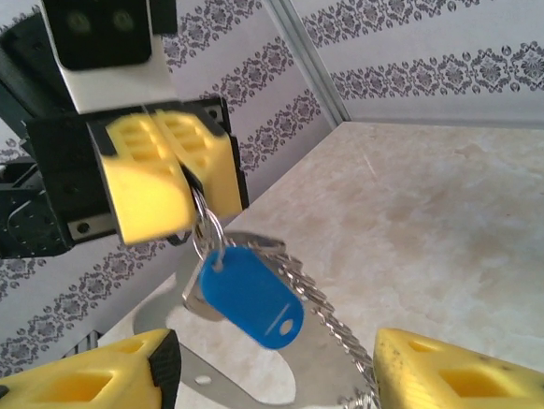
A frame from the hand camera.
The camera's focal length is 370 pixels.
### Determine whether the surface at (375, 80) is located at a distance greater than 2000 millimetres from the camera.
nope

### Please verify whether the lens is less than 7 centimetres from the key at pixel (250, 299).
nope

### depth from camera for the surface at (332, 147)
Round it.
About 79 centimetres.

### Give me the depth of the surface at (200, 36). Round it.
Maybe 73 centimetres.

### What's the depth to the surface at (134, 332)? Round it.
About 66 centimetres from the camera.

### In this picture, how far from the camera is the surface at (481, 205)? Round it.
Estimated at 45 centimetres.

